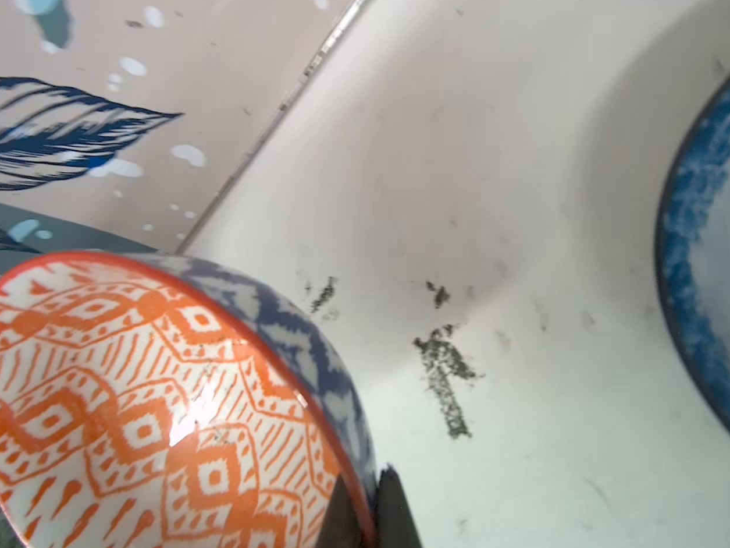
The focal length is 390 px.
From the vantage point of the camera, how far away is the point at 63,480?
0.122 metres

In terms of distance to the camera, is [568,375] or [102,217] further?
[102,217]

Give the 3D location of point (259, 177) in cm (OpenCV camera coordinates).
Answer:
(-8.3, -7.2, 31.0)

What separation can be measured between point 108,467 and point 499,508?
0.143 meters

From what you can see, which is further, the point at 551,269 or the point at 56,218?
the point at 56,218

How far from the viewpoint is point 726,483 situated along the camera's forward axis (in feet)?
0.393

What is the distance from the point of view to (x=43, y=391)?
114mm

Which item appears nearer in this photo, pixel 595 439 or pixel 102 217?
pixel 595 439

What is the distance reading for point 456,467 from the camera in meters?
0.173

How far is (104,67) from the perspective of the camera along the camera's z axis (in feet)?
0.920

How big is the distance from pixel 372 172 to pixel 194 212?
238mm

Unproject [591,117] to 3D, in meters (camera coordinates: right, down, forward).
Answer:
(0.094, -0.061, 0.161)

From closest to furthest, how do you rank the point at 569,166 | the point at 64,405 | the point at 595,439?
1. the point at 64,405
2. the point at 595,439
3. the point at 569,166

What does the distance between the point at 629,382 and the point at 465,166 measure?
111mm

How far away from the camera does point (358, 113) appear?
250 mm

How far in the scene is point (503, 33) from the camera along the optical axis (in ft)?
0.635

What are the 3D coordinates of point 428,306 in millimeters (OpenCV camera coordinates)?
(31, 15, 195)

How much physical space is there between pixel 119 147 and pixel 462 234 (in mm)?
298

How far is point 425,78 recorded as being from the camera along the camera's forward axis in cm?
22.1

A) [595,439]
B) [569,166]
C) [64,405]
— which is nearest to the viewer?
[64,405]

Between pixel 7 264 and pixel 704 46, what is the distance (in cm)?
51.6

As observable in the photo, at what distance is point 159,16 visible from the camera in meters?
0.269

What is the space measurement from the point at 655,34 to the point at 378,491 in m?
0.184
